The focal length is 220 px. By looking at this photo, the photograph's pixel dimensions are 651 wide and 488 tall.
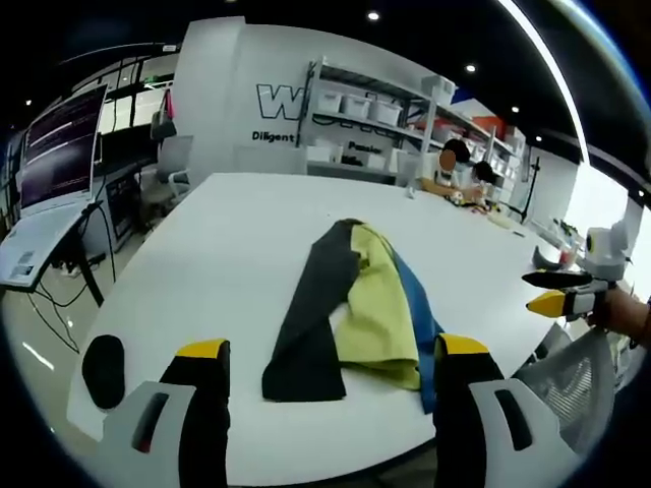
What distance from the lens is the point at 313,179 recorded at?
3.562 feet

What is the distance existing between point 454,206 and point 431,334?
3.788 feet

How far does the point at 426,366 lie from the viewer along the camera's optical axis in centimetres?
21.3

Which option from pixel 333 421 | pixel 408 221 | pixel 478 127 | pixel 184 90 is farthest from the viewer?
pixel 478 127

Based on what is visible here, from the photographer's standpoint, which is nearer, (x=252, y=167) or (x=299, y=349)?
(x=299, y=349)

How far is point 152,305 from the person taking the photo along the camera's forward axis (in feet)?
0.75

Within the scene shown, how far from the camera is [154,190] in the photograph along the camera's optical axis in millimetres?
1506

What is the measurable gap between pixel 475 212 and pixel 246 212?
1.35 metres

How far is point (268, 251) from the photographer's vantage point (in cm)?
41.8

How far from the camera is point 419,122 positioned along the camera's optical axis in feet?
8.37

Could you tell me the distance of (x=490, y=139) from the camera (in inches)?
100.93

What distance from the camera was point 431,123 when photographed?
219.4 cm

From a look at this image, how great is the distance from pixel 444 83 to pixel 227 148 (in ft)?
9.72

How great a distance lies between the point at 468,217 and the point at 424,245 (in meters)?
0.70

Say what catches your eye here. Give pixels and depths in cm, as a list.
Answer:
- white tabletop [214, 264]: 34.8 cm

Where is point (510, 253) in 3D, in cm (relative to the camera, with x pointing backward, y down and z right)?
(-65.4, 4.1, 73.5)

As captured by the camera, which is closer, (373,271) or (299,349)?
(299,349)

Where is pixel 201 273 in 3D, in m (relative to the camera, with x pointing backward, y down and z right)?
(-0.318, 0.052, -0.218)
